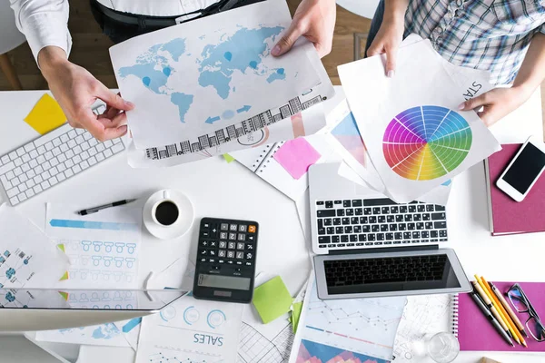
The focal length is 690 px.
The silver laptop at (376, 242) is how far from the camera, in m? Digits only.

1.45

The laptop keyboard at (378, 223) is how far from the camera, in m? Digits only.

1.45

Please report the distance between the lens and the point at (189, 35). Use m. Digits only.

1.26

